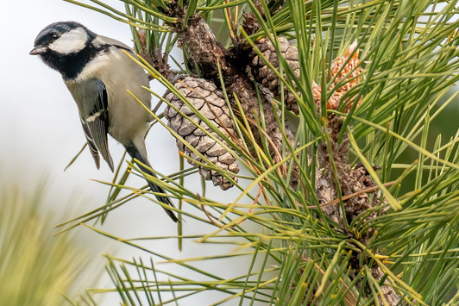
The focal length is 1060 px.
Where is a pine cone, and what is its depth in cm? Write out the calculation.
Position in the image: (199, 130)
Edges: (185, 77), (223, 190)
Apparent span = √((223 - 185)² + (190 - 77)²) = 119 px
Actual span ≈ 5.9 cm
Distance from the camera = focal length · actual span / apparent span = 1060 · 5.9 / 119 = 52.6 cm
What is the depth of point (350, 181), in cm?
47.4
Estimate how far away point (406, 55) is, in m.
0.465
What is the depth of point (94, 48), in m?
0.790
